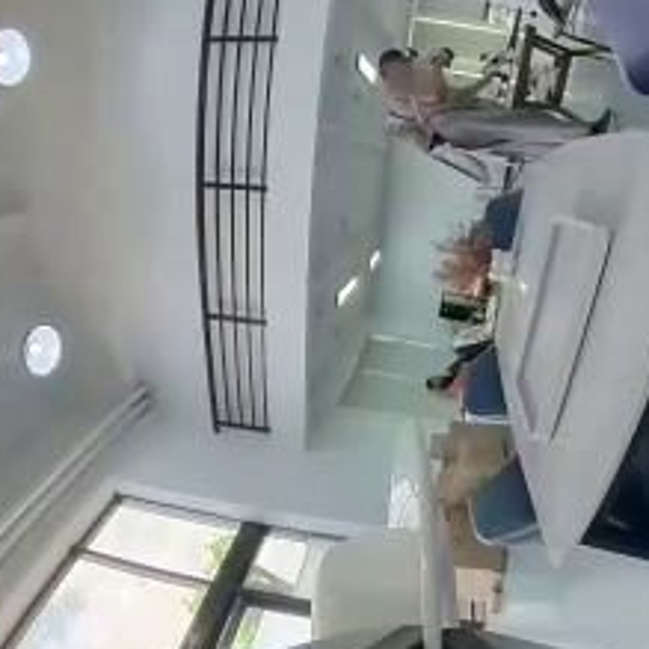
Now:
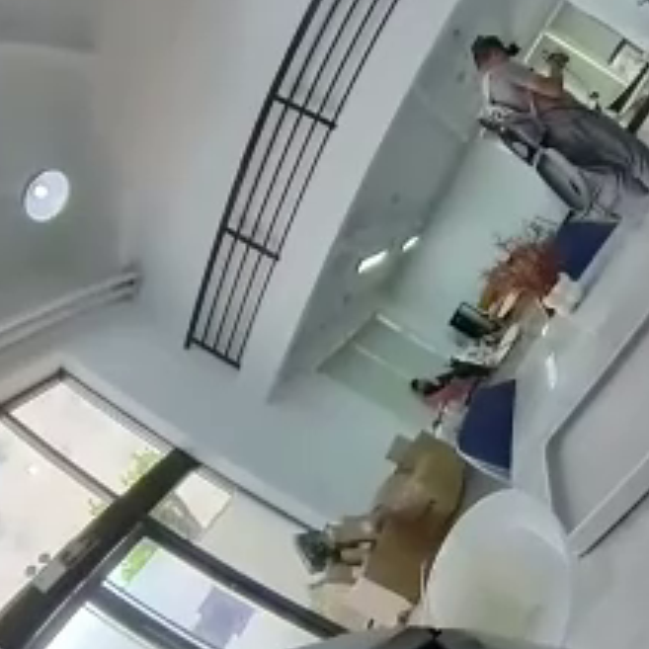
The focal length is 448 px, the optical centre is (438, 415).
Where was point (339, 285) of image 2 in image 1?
[326, 324]
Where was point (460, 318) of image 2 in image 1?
[448, 308]
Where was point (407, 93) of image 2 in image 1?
[316, 133]
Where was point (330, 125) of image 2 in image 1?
[262, 189]
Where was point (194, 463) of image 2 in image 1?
[265, 529]
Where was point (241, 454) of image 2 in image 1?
[303, 504]
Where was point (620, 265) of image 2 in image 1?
[530, 227]
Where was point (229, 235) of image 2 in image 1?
[214, 320]
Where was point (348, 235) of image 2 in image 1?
[317, 277]
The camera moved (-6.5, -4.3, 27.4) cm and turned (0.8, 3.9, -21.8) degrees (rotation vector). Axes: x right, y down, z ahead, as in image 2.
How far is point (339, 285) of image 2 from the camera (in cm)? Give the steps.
Match in image 1: (326, 324)
Lens distortion: small
With the camera's turn undone = (326, 324) rotated by (-0.8, -3.9, 21.8) degrees = (336, 288)
Shift in x = 336 − 339 = -3 px, too small to triangulate
Depth by eye ≈ 531.4 cm
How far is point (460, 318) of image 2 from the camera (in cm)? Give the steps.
Match in image 1: (448, 308)
Lens distortion: small
With the camera's turn undone = (448, 308) rotated by (-0.8, -3.9, 21.8) degrees = (456, 320)
Shift in x = 456 − 460 = -4 px, too small to triangulate
Depth by eye ≈ 623.1 cm
